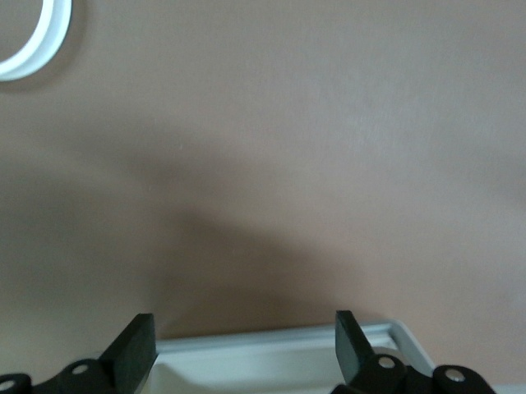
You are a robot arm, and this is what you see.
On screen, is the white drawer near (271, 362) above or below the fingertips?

below

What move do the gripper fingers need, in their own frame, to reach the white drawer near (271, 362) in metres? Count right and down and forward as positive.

0.016, 0.120, 0.155

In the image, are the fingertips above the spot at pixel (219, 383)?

yes

